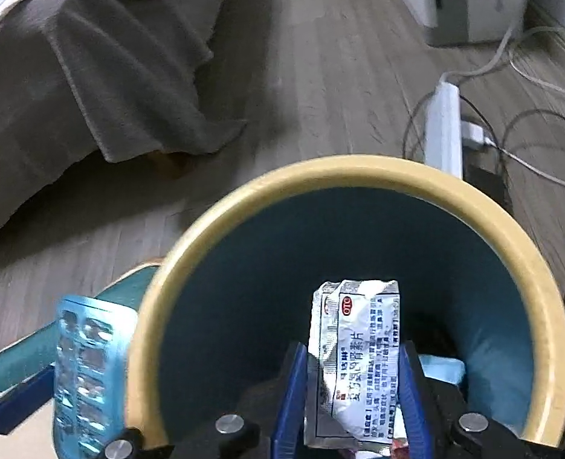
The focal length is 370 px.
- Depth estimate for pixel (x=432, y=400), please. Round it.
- roughly 8 cm
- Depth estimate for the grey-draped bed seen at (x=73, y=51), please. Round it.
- roughly 46 cm
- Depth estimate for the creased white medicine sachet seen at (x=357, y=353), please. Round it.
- roughly 11 cm
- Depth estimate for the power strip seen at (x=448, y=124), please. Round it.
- roughly 49 cm
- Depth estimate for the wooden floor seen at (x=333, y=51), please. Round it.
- roughly 81 cm
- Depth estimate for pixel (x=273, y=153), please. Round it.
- roughly 67 cm
